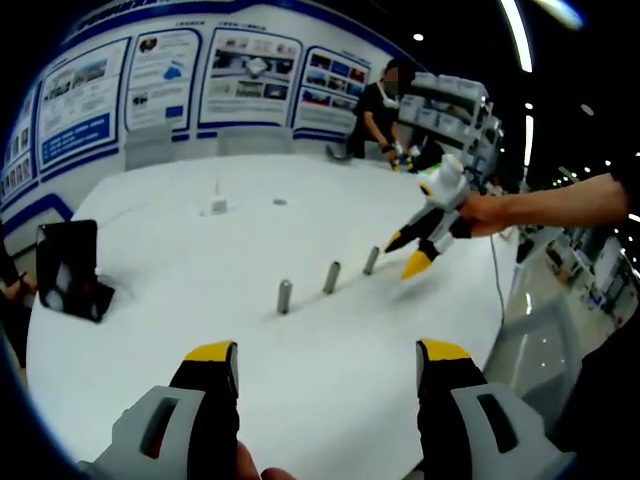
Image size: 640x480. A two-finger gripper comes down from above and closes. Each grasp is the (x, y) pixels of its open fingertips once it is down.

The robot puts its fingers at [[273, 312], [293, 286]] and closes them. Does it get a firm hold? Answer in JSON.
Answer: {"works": true}

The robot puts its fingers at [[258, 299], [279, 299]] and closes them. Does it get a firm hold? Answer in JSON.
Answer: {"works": false, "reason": "finger_hits_object"}

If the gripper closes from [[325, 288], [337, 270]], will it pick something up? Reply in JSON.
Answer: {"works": true}

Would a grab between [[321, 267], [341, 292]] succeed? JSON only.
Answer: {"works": true}

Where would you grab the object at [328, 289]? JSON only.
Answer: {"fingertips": [[317, 278], [345, 279]]}

